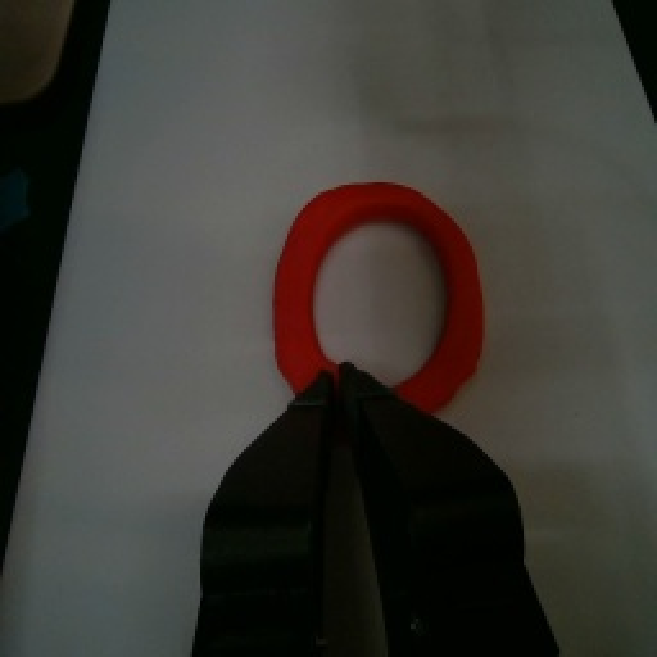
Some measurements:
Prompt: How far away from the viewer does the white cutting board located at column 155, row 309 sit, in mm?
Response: 158

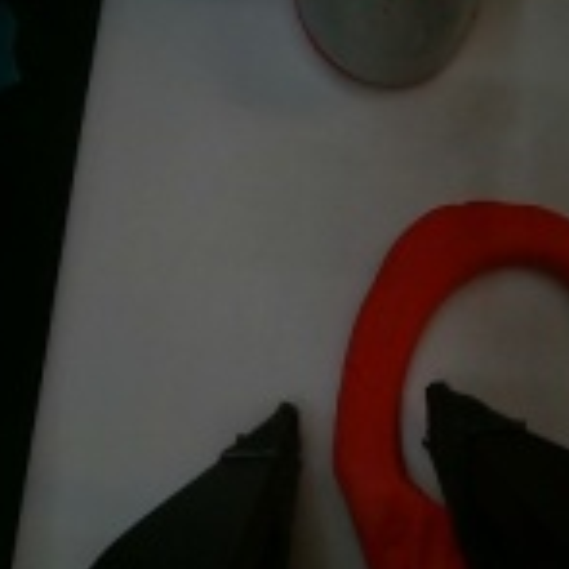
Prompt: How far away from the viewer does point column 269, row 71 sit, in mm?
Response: 166

